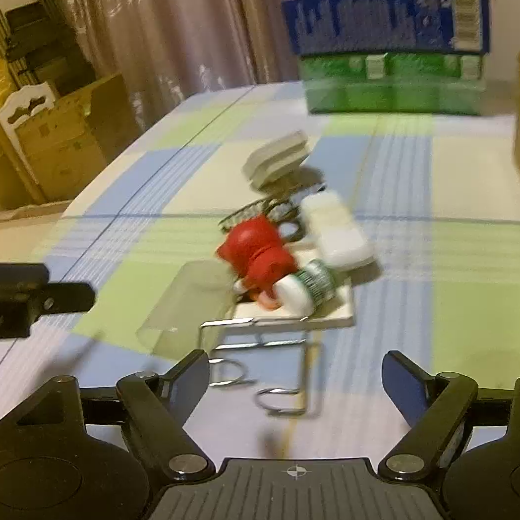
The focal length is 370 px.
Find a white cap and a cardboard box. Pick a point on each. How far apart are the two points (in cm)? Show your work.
White cap: at (290, 291), depth ≈ 23.9 cm
Cardboard box: at (67, 143), depth ≈ 103.8 cm
Difference in the image plane ≈ 88.9 cm
Depth difference = 103.8 − 23.9 = 79.9 cm
Total distance = √(difference in the image plane² + depth difference²) = √(88.9² + 79.9²) = 119.5 cm
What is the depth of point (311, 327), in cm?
24.8
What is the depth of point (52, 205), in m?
1.129
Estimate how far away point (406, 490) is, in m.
0.050
